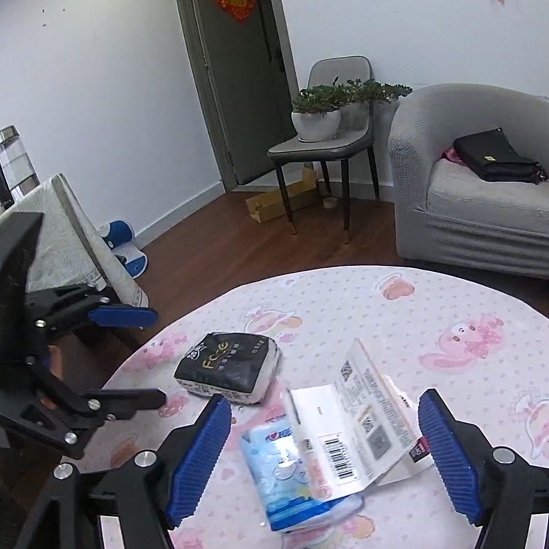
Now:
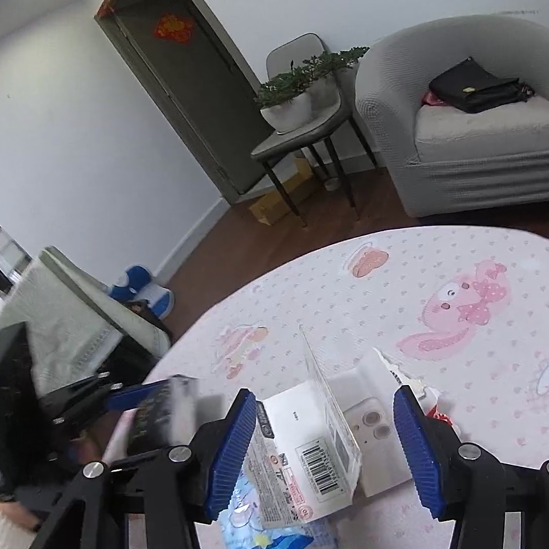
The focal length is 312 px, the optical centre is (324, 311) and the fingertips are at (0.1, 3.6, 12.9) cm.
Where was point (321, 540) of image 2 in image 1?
[351, 498]
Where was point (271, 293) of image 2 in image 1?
[306, 291]
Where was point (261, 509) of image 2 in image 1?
[304, 467]
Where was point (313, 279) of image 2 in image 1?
[347, 289]
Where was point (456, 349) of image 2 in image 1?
[461, 370]
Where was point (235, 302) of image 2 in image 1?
[266, 288]
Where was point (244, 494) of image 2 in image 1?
[288, 452]
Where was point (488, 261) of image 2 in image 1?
[491, 314]
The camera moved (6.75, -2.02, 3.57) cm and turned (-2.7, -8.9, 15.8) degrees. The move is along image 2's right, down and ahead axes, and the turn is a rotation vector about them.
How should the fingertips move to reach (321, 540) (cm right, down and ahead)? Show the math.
In image 1: (351, 498)
Lens distortion: too large to triangulate
Depth ≈ 11.3 cm
Right of the camera ≈ -0.1 cm
Down from the camera ≈ 10.3 cm
From the fingertips = (right, down, depth) - fingertips = (-0.1, 10.3, 11.3) - (0.1, 3.6, 12.9) = (-0.2, 6.7, -1.6) cm
If I closed now, would that point be between the fingertips? no
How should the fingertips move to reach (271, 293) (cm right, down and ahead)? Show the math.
In image 1: (306, 291)
Lens distortion: small
Without the rotation = (306, 291) rotated by (2.7, 8.9, -15.8) degrees = (347, 275)
Parallax in x = 347 - 271 = 76 px
Pixels from centre = 347 - 324 = 23 px
Depth = (focal length * move right - pixels from centre * move ahead) / parallax = (312 * 6.75 - 23 * 3.57) / 76 = (2106 - 82.11) / 76 = 2023.89 / 76 = 26.6 cm
Right of the camera = (x - centre x) * depth / focal length = (271 - 324) * 26.6 / 312 = -4.5 cm
Down from the camera = (y - centre y) * depth / focal length = (293 - 311) * 26.6 / 312 = -1.5 cm
From the fingertips = (right, down, depth) - fingertips = (-4.5, -1.5, 26.6) - (0.1, 3.6, 12.9) = (-4.6, -5.1, 13.7) cm
If I closed now, would that point be between the fingertips? no
